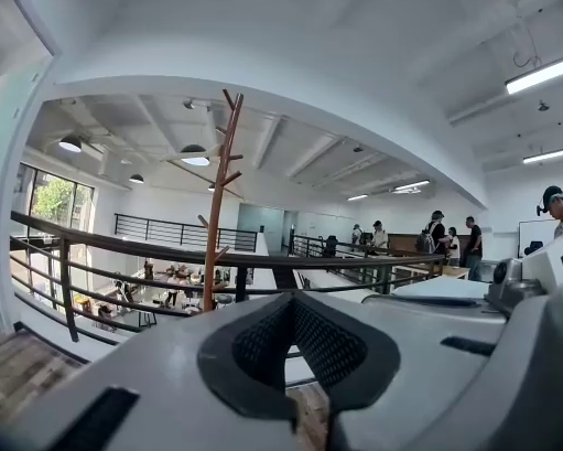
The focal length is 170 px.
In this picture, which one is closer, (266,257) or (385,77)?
(266,257)

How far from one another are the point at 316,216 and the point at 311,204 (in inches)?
22.00

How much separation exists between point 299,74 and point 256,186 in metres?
5.309

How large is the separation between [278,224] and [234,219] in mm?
1825

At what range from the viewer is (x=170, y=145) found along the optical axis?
13.802ft

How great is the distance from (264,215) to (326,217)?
8.498 feet

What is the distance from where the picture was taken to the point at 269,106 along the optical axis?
117.9 cm

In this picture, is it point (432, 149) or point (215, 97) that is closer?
point (215, 97)

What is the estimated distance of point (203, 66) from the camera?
0.889 meters

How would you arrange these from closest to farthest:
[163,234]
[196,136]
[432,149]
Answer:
[432,149] → [196,136] → [163,234]

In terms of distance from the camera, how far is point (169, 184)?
5.409 metres

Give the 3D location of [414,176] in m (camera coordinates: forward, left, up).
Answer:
(4.450, -4.426, 1.545)

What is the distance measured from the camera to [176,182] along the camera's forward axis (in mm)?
5480

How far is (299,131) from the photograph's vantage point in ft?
12.858

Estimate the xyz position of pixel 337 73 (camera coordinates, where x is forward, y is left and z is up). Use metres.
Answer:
(1.222, -0.552, 1.513)

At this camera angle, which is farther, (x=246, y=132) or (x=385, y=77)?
(x=246, y=132)

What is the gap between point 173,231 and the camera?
18.226 feet

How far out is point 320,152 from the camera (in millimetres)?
4387

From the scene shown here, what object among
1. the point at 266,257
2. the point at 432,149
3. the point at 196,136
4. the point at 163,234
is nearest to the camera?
the point at 266,257

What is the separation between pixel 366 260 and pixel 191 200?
20.130 feet

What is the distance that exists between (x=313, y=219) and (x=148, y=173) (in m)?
6.742

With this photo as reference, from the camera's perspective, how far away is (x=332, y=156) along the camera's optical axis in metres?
4.597

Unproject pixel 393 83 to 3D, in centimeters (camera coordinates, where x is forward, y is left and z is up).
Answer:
(149.3, -150.3, 188.8)
